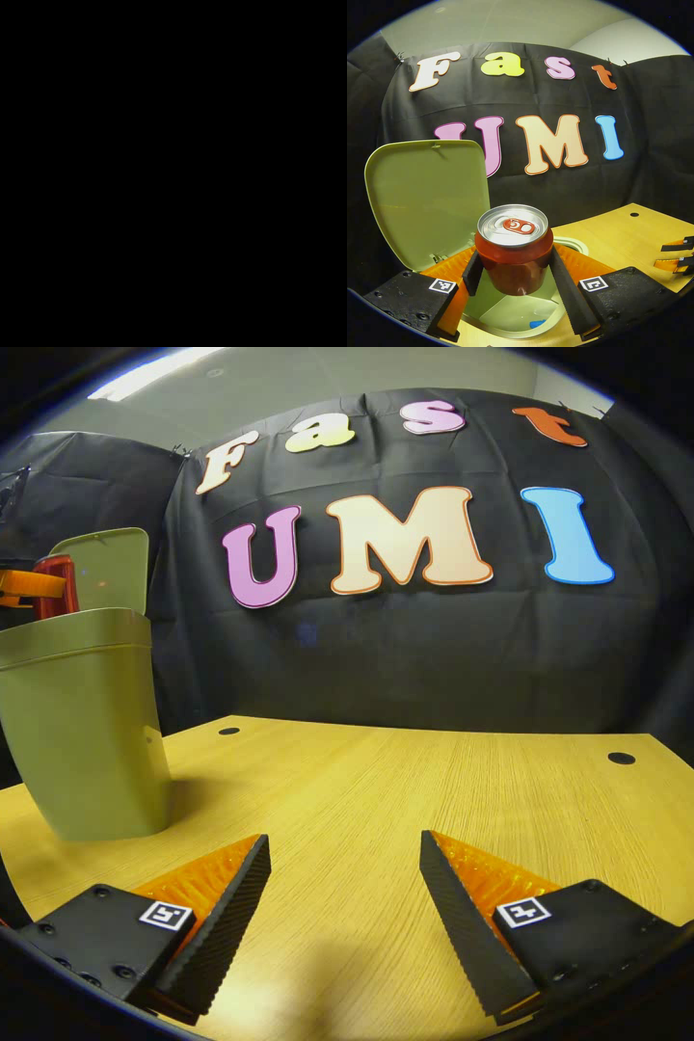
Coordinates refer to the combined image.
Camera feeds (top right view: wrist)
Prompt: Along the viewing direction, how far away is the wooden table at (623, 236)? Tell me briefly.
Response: Maybe 54.5 centimetres.

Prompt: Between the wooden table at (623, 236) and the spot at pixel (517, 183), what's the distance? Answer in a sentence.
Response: The distance is about 58.5 centimetres.

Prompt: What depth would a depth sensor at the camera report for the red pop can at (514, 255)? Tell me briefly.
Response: Depth: 8.8 centimetres.

